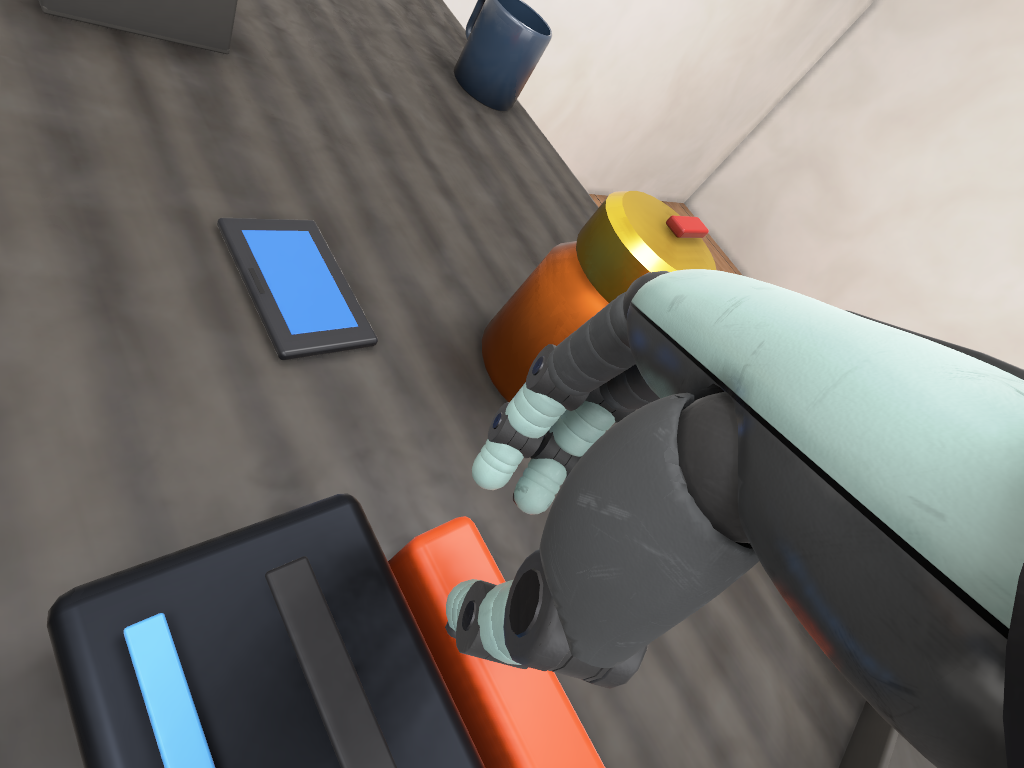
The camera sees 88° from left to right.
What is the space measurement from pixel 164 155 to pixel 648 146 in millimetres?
2477

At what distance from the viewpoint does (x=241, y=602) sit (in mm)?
174

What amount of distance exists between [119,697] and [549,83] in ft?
6.617

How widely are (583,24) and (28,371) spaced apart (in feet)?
6.155

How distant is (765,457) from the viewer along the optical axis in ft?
0.210

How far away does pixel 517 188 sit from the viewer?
23.01 inches

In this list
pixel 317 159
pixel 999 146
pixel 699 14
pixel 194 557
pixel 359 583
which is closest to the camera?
pixel 194 557

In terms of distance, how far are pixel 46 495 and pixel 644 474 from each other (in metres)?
0.258

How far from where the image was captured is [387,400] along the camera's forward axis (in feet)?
1.105

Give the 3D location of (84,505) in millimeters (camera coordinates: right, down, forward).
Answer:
(-180, 51, 225)

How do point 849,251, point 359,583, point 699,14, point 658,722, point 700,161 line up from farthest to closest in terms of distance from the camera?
point 700,161, point 849,251, point 699,14, point 658,722, point 359,583

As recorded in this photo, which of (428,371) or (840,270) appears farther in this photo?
(840,270)

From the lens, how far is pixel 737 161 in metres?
2.951

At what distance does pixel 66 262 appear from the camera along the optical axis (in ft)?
0.915

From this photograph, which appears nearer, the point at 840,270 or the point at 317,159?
the point at 317,159

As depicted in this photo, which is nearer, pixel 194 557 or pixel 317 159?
pixel 194 557

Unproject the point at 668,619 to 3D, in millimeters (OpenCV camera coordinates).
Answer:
(24, 37, 83)

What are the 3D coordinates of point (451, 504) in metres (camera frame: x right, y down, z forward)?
(-0.036, 0.072, 0.319)

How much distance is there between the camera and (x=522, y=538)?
33.2 cm

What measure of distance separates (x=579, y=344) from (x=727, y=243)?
3.271 meters

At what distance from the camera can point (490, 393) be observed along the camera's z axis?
1.272ft

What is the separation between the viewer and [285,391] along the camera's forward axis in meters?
0.303

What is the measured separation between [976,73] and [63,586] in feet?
10.598
